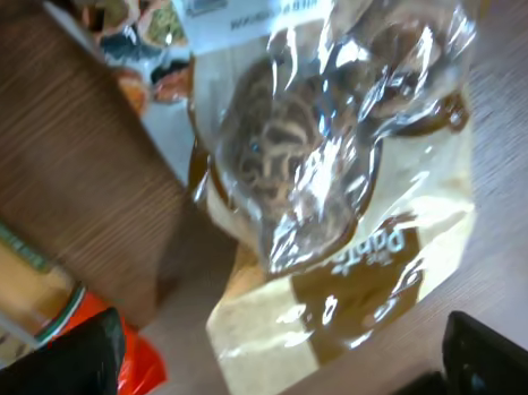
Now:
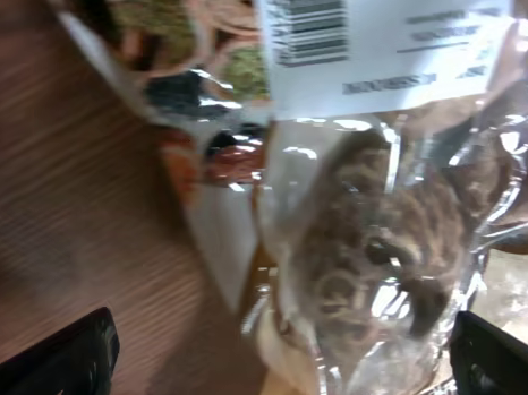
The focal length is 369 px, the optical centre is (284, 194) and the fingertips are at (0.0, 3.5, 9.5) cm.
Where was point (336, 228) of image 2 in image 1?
[250, 126]
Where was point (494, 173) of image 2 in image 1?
[370, 76]
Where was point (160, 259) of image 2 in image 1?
[147, 171]
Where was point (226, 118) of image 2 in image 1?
[159, 56]
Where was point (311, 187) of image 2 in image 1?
[231, 99]
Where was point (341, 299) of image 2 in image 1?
[255, 171]
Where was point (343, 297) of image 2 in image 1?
[256, 169]
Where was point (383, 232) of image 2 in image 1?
[276, 123]
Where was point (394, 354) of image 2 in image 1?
[307, 211]
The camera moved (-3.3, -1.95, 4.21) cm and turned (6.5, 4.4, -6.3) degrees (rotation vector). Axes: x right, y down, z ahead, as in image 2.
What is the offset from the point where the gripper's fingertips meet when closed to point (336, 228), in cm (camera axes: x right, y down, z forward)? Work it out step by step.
Same point in image 1: (250, 126)
Lens distortion: small
With the camera's turn undone = (250, 126) rotated by (-6.5, -4.4, 6.3) degrees = (227, 163)
Parallax in x = 227 - 336 = -109 px
Pixels from centre = 227 - 284 = -57 px
Depth = (focal length × move right - pixels from centre × move ahead) / parallax = (369 × (-3.3) - (-57) × 4.21) / (-109) = (-1217.7 - (-239.97)) / (-109) = -977.73 / (-109) = 9.0 cm
Right of the camera = (x - centre x) × depth / focal length = (336 - 284) × 9.0 / 369 = 1.3 cm
Down from the camera = (y - centre y) × depth / focal length = (228 - 194) × 9.0 / 369 = 0.8 cm
Offset = (right, down, depth) - fingertips = (1.3, 0.8, 9.0) - (0.0, 3.5, 9.5) = (1.3, -2.7, -0.5) cm
Would the fingertips close on that exact spot? no
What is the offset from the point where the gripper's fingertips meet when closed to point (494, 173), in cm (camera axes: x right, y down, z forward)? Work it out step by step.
Same point in image 1: (370, 76)
Lens distortion: small
With the camera's turn undone = (370, 76) rotated by (-6.5, -4.4, 6.3) degrees = (348, 130)
Parallax in x = 348 - 494 = -146 px
Pixels from centre = 348 - 284 = 64 px
Depth = (focal length × move right - pixels from centre × move ahead) / parallax = (369 × (-3.3) - 64 × 4.21) / (-146) = (-1217.7 - 269.44) / (-146) = -1487.14 / (-146) = 10.2 cm
Right of the camera = (x - centre x) × depth / focal length = (494 - 284) × 10.2 / 369 = 5.8 cm
Down from the camera = (y - centre y) × depth / focal length = (173 - 194) × 10.2 / 369 = -0.6 cm
Offset = (right, down, depth) - fingertips = (5.8, -0.6, 10.2) - (0.0, 3.5, 9.5) = (5.8, -4.1, 0.7) cm
Would the fingertips close on that exact spot? no
